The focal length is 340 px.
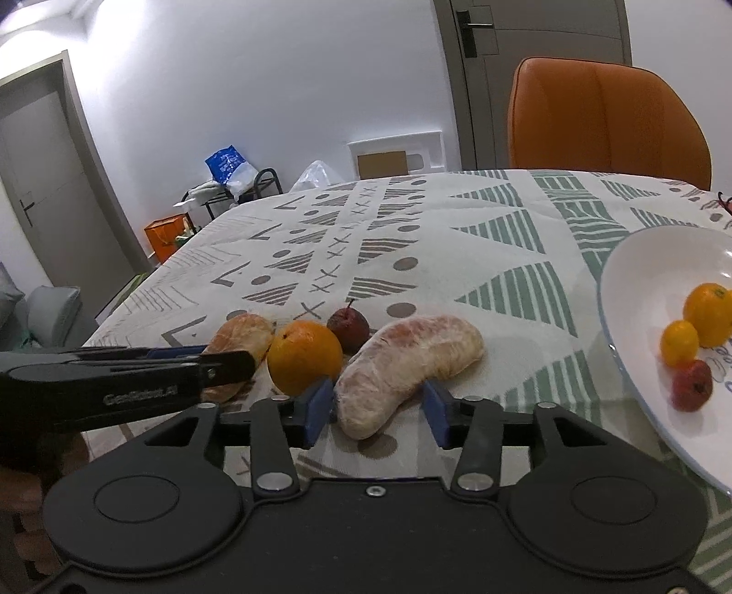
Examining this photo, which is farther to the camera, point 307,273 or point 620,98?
point 620,98

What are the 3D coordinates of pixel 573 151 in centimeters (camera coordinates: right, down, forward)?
(36.6, -27.9, 51.1)

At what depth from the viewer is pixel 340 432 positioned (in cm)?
16.1

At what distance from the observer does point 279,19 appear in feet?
3.88

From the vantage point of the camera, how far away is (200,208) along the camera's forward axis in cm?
190.2

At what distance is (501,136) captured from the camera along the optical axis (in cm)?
136.4

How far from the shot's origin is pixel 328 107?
4.817 feet

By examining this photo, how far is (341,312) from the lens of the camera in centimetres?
20.3

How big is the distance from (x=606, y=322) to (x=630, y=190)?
0.28 meters

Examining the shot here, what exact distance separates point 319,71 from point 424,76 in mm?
502

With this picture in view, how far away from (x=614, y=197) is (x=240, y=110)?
1855 mm

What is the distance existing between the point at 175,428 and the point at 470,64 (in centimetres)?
161.1

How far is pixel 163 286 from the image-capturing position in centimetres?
33.5

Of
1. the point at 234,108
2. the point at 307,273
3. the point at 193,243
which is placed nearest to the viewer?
the point at 307,273

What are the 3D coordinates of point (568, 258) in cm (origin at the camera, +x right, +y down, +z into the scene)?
(14.1, -3.2, 22.1)

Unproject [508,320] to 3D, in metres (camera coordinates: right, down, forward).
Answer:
(0.078, 0.011, 0.191)

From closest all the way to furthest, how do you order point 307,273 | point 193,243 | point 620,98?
point 307,273
point 193,243
point 620,98

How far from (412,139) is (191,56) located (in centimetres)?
137.2

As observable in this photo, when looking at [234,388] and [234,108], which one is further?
[234,108]

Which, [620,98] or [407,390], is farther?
[620,98]

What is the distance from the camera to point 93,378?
0.278ft

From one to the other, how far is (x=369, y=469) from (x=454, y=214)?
23.8 cm

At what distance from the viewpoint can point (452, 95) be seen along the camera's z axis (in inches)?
51.33
